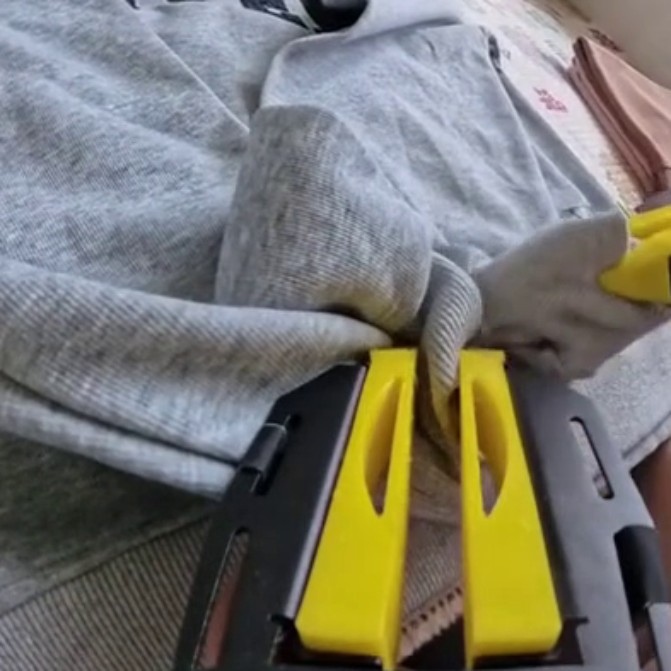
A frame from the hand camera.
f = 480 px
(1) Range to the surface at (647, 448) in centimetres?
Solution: Estimated at 27.4 cm.
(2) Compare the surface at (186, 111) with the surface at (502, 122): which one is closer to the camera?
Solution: The closer one is the surface at (186, 111).
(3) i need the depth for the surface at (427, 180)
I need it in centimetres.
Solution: The depth is 31.9 cm.
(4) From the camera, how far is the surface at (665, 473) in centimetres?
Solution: 28.1 cm, roughly.
